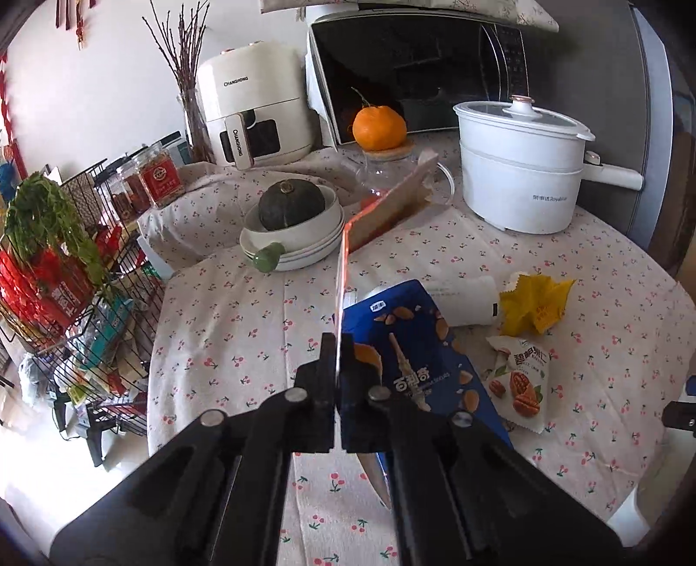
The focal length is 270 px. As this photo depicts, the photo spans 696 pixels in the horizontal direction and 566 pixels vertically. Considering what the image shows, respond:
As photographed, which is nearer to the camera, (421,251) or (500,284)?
(500,284)

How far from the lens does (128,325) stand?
37.7 centimetres

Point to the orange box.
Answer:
[383, 209]

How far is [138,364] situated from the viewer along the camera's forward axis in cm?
36.3

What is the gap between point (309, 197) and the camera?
370mm

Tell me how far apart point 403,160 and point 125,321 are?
54.6 centimetres

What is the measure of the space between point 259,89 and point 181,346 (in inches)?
18.94

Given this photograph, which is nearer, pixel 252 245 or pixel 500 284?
pixel 500 284

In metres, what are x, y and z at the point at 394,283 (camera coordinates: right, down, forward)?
(0.073, 0.011, 0.332)

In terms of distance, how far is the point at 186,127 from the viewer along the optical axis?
1.791 ft

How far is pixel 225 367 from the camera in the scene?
0.276 metres

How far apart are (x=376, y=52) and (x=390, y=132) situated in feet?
0.573

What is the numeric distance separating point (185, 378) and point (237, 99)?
1.650ft

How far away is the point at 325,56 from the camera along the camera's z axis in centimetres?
33.5

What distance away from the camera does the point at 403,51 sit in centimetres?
33.3

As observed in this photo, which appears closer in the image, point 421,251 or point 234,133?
point 421,251

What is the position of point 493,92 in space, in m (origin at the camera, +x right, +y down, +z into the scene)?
(0.318, -0.369, 0.378)

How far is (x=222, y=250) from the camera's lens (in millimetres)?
475
